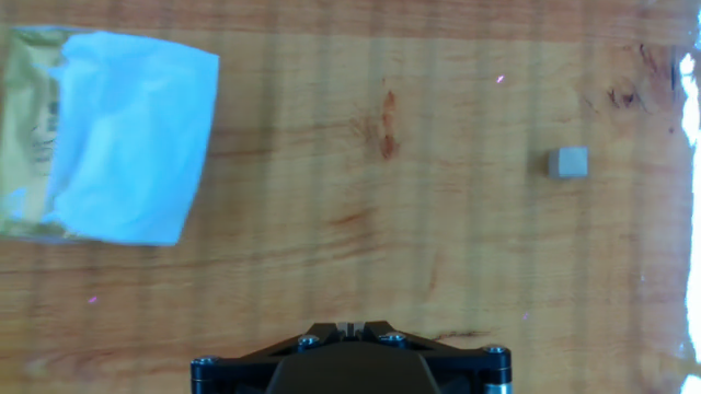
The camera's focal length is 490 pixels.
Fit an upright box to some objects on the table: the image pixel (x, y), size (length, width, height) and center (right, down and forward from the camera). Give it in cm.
1. small gray cube: [566, 162], [2.3, 2.1, 2.1], [15.6, -2.3, 35.9] cm

